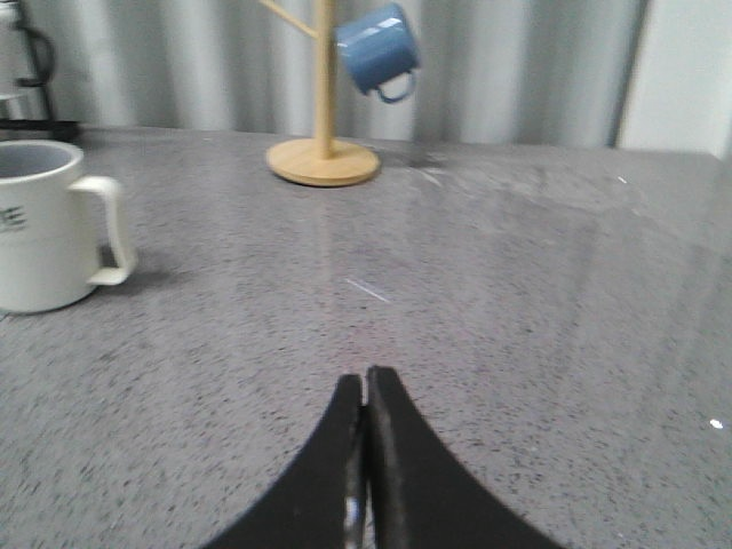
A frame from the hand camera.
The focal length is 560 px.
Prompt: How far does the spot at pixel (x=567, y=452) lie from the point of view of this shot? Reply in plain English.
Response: The z-distance from the camera to the spot at pixel (x=567, y=452) is 29.2 centimetres.

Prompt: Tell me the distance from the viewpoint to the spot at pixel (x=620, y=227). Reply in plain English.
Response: The camera is separated from the spot at pixel (x=620, y=227) by 54.2 centimetres.

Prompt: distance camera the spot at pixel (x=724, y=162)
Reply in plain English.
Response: The distance from the camera to the spot at pixel (x=724, y=162) is 72.2 centimetres.

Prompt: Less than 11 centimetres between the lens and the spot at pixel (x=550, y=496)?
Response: Nope.

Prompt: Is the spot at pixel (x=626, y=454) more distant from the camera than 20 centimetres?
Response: Yep.

